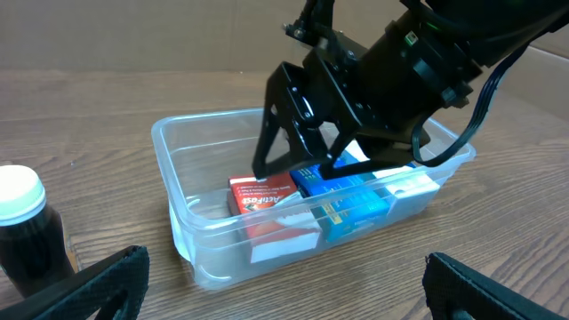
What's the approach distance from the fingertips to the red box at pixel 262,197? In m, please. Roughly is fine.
0.17

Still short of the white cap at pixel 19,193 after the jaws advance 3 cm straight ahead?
yes

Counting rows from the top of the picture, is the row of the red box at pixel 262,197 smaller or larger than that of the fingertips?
smaller

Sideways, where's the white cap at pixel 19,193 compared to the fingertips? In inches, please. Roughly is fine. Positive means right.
-6

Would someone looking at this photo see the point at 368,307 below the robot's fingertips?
yes

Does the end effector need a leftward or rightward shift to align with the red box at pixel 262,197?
left

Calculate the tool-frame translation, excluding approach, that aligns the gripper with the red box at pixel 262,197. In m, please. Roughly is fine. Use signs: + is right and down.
(-0.02, 0.09)

